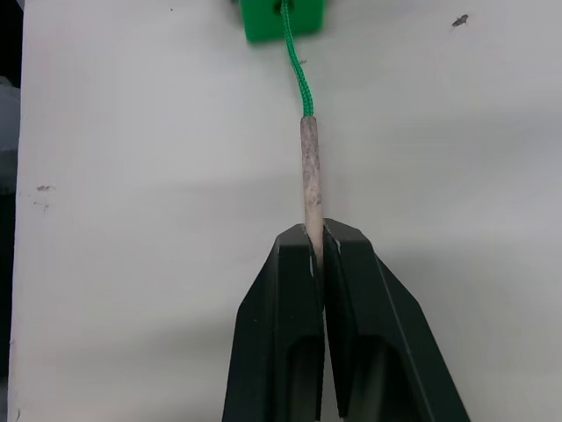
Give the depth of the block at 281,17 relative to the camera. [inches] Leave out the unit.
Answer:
4.5
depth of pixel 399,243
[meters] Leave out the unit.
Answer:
0.096
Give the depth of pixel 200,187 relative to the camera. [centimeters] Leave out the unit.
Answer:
10.6
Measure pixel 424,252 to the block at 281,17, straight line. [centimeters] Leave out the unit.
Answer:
8.9
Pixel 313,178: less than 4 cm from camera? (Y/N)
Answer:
N
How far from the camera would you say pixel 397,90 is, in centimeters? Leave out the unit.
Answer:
11.3
